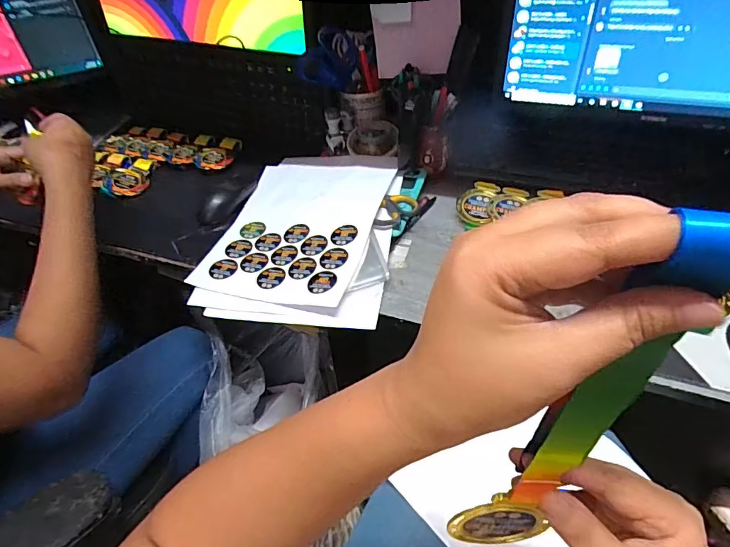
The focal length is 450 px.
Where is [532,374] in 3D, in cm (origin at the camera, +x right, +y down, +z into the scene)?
(6.1, 3.7, 16.4)

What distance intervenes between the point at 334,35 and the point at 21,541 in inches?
27.54

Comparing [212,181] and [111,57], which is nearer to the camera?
[212,181]

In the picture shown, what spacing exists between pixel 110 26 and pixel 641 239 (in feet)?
3.382

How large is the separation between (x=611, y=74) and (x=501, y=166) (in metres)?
0.182

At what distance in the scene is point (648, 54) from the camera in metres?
0.587

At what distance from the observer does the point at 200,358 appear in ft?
2.417

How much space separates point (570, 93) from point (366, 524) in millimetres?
625

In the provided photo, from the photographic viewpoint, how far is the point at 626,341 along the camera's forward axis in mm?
162

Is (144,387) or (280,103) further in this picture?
(280,103)

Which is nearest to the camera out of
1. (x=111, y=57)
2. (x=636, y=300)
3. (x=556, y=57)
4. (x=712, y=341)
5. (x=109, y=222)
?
(x=636, y=300)

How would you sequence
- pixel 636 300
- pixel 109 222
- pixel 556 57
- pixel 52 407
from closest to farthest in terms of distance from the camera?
pixel 636 300, pixel 52 407, pixel 556 57, pixel 109 222

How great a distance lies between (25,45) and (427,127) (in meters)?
0.770

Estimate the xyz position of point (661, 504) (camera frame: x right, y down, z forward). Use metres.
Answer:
(0.161, 0.126, 0.245)

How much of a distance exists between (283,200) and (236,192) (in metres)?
0.081

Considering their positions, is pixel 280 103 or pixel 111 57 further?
pixel 111 57

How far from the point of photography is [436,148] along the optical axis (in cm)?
66.4

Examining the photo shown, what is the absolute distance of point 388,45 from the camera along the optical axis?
0.682 metres

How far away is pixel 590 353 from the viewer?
0.536 feet

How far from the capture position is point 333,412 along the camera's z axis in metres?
0.229

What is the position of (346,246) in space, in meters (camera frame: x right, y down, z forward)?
(-0.024, -0.035, 0.574)

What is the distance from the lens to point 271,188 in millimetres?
700

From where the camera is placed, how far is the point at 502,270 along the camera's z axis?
0.516ft
